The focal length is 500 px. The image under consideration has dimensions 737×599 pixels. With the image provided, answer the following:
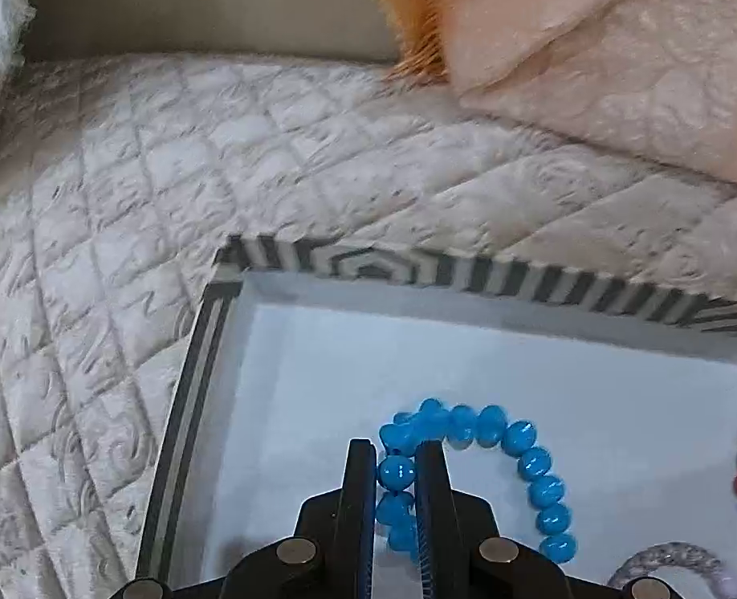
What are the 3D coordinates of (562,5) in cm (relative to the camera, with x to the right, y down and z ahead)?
(7.6, -12.2, 16.5)

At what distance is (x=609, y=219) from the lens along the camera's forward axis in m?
0.19

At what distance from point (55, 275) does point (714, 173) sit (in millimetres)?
305

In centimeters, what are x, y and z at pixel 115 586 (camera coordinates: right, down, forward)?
(-8.6, 9.2, 12.8)

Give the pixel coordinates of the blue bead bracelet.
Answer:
(482, 470)

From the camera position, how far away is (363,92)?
237 millimetres

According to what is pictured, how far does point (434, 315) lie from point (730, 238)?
15.1 cm

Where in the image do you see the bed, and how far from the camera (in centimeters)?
[19, 336], 17.1 centimeters

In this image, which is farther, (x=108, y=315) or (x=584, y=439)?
(x=108, y=315)

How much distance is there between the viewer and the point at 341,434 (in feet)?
0.48

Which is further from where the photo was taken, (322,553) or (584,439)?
(584,439)

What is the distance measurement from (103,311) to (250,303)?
69 mm

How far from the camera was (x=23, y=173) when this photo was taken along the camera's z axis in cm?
21.6

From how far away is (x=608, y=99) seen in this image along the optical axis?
193mm

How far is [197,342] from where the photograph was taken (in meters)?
0.13

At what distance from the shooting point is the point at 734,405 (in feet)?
0.47

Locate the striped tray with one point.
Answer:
[559,284]

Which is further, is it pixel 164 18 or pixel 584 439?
pixel 164 18

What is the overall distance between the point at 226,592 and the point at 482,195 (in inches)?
6.70

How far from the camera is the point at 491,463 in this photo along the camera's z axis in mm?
139
